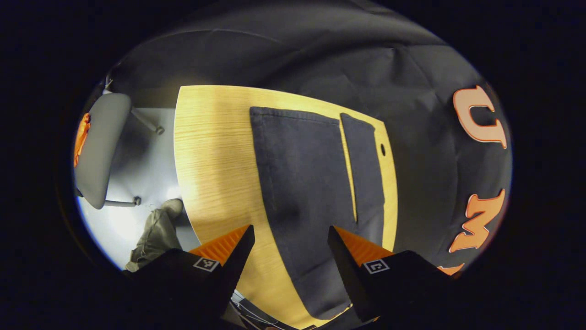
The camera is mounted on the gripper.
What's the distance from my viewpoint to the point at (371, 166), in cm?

Roughly 39.9 cm

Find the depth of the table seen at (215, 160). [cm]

Roughly 15.4 cm

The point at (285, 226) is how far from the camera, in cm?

Roughly 19.8 cm

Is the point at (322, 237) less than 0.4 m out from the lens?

Yes

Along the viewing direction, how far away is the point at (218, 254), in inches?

Roughly 3.0 in

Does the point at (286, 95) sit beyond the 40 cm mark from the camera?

No

